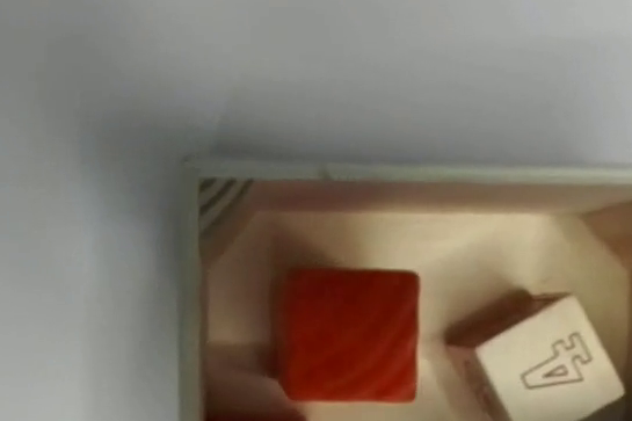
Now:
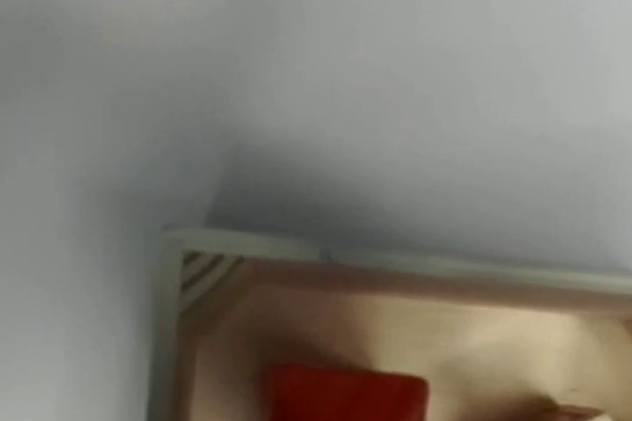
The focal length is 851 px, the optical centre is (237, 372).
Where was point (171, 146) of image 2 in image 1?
[172, 82]
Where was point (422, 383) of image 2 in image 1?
[414, 276]
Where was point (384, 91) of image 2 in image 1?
[362, 16]
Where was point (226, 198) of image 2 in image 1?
[226, 126]
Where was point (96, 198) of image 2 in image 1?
[108, 135]
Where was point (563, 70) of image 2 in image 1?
out of view
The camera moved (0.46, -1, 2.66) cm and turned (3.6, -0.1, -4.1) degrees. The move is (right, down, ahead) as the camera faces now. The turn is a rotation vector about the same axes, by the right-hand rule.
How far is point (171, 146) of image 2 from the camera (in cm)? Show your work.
In image 1: (172, 82)
Lens distortion: small
With the camera's turn undone = (172, 82) rotated by (-3.6, 0.1, 4.1) degrees = (193, 137)
Parallax in x = 193 − 171 = 22 px
Pixels from centre = 193 − 237 = -44 px
Depth = (focal length × move right − pixels from centre × move ahead) / parallax = (851 × 0.46 − (-44) × 2.66) / 22 = (391.46 − (-117.04)) / 22 = 508.5 / 22 = 23.1 cm
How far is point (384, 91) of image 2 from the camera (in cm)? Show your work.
In image 1: (362, 16)
Lens distortion: small
With the camera's turn undone = (362, 16) rotated by (-3.6, 0.1, 4.1) degrees = (383, 87)
Parallax in y = 87 − 91 = -4 px, too small to triangulate
Depth by eye ≈ 22.2 cm
